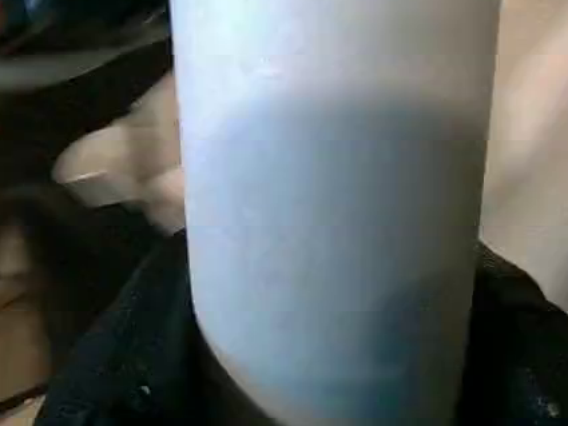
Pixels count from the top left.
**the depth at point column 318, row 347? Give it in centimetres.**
6.6

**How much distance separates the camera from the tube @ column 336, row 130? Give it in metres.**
0.057

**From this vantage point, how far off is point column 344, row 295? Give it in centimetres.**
6.4

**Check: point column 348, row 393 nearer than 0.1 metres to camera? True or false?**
True.

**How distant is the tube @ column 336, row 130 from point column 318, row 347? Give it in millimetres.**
27

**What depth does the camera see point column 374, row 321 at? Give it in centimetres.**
6.6

